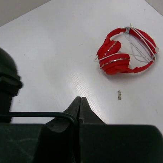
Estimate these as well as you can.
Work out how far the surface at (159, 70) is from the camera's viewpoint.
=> Approx. 439 mm
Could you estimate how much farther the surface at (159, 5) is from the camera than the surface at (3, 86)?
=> Approx. 371 mm
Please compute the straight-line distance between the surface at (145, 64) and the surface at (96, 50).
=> Approx. 179 mm
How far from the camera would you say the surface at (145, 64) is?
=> Approx. 453 mm
